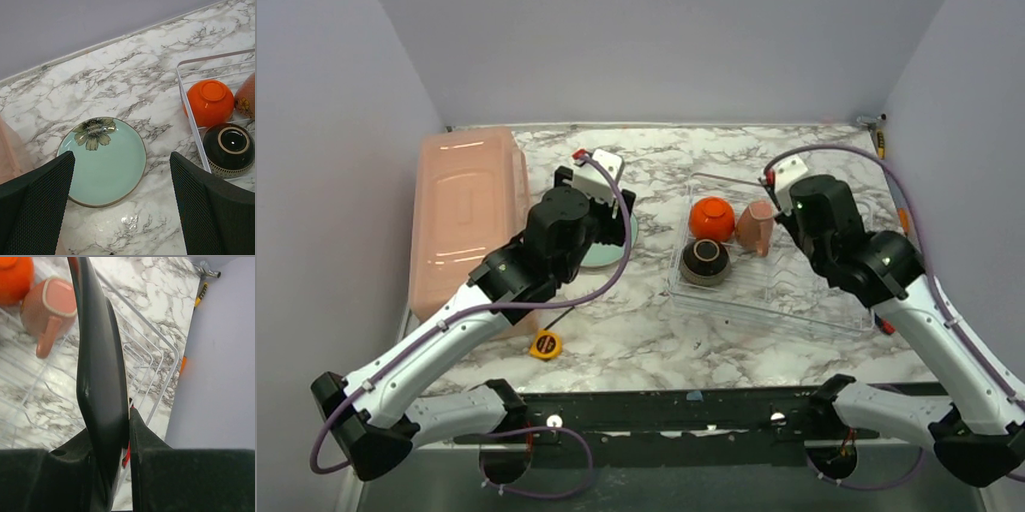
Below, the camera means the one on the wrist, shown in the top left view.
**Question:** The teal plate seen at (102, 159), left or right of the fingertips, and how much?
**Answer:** About 5.5 cm left, I think.

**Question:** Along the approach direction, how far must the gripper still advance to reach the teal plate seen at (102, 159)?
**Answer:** 16.3 cm more.

